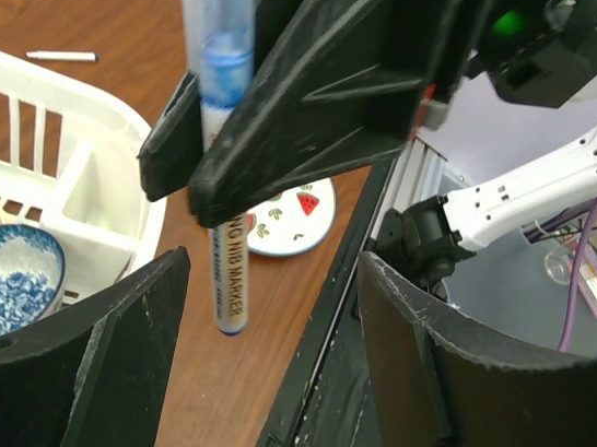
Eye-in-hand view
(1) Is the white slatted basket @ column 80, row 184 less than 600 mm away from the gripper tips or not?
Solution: yes
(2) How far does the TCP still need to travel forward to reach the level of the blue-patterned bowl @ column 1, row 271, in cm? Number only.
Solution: 10.9
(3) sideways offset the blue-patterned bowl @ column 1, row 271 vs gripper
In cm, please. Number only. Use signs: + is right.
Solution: -24.3
